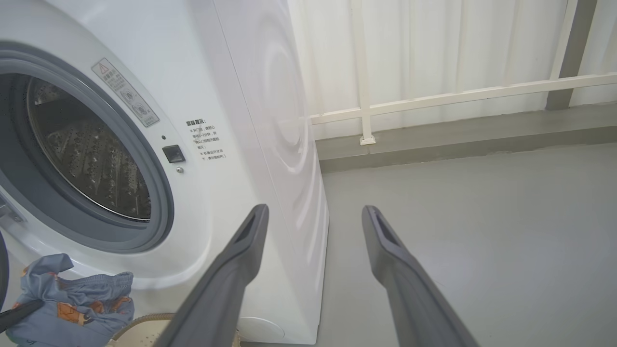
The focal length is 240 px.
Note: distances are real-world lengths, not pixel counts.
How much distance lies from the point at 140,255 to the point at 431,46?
3.446 ft

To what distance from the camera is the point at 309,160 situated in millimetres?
535

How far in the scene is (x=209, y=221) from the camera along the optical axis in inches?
11.82

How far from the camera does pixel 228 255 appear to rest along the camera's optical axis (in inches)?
2.83

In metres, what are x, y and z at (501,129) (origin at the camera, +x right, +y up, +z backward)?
(0.756, 0.170, -0.903)

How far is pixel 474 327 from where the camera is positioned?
423mm

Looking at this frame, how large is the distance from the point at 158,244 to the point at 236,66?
303 mm

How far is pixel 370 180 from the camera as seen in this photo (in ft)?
2.950

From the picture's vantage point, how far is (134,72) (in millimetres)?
212

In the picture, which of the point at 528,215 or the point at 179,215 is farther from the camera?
the point at 528,215

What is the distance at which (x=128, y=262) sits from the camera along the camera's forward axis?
1.315 feet

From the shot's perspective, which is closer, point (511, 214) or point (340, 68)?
point (511, 214)

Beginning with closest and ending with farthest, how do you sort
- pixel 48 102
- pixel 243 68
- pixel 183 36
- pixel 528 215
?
pixel 183 36, pixel 243 68, pixel 48 102, pixel 528 215

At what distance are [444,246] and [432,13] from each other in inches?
30.27

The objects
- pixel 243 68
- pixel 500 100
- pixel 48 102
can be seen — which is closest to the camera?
pixel 243 68

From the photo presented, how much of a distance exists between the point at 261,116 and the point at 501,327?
0.549 meters

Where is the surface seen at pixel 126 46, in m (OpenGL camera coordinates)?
(-0.159, 0.111, -0.201)

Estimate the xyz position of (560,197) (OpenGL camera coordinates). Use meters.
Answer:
(0.708, -0.070, -0.630)

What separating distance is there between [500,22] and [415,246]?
81.7 cm

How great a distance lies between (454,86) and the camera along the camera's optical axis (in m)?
0.907

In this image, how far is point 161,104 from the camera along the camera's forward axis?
0.737 ft

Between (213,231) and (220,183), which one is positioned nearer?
(220,183)

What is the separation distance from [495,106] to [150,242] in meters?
1.269
